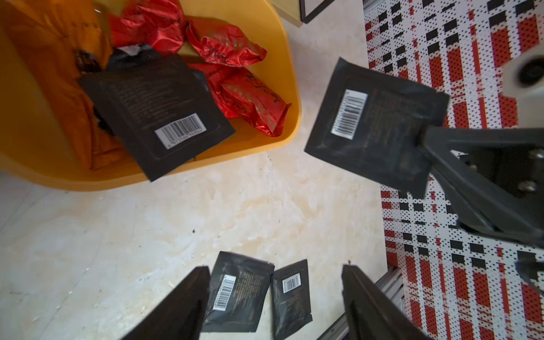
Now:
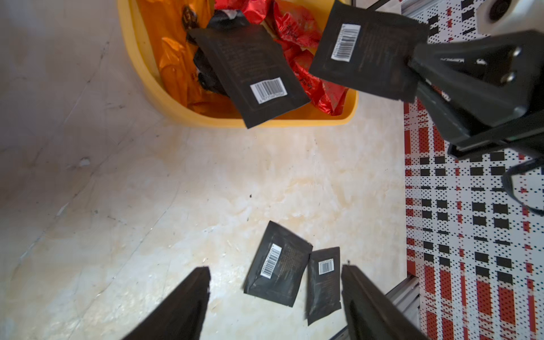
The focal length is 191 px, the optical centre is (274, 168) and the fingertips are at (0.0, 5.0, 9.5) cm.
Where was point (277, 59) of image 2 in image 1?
[193, 92]
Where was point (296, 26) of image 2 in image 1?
[221, 47]
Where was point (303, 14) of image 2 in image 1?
[229, 33]
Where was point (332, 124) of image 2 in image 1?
[273, 146]
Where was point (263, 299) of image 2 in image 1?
[219, 332]
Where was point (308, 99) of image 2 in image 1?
[234, 130]
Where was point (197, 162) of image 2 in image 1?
[121, 209]
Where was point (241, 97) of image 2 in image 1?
[142, 146]
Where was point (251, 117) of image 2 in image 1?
[155, 167]
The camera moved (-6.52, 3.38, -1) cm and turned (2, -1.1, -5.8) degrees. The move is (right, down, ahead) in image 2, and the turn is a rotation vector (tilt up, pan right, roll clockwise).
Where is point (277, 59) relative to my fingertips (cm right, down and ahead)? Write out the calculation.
In image 1: (193, 92)
Lens distortion: small
Without the rotation = (193, 92) rotated by (-2, 1.1, 5.8) degrees = (206, 93)
Shift in x = 206 − 277 = -71 px
Pixels from centre = 206 − 274 = -68 px
Depth = (focal length × move right − pixels from centre × move ahead) ÷ shift = (191 × (-6.52) − (-68) × (-1)) ÷ (-71) = (-1245.32 − 68) ÷ (-71) = -1313.32 ÷ (-71) = 18.5 cm
Right of the camera ≈ 0.3 cm
Down from the camera ≈ -9.8 cm
From the fingertips = (right, down, depth) − fingertips = (0.3, -9.8, 18.5) − (0.0, 5.0, 9.5) = (0.3, -14.8, 9.0) cm
Is that point where the fingertips would close? no
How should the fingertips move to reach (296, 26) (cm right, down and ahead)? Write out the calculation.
In image 1: (221, 47)
Lens distortion: small
Without the rotation = (221, 47) rotated by (-2, 1.1, 5.8) degrees = (238, 52)
Shift in x = 238 − 296 = -58 px
Pixels from centre = 238 − 274 = -36 px
Depth = (focal length × move right − pixels from centre × move ahead) ÷ shift = (191 × (-6.52) − (-36) × (-1)) ÷ (-58) = (-1245.32 − 36) ÷ (-58) = -1281.32 ÷ (-58) = 22.1 cm
Right of the camera ≈ 2.5 cm
Down from the camera ≈ -15.4 cm
From the fingertips = (right, down, depth) − fingertips = (2.5, -15.4, 22.1) − (0.0, 5.0, 9.5) = (2.5, -20.4, 12.6) cm
Is that point where the fingertips would close? no
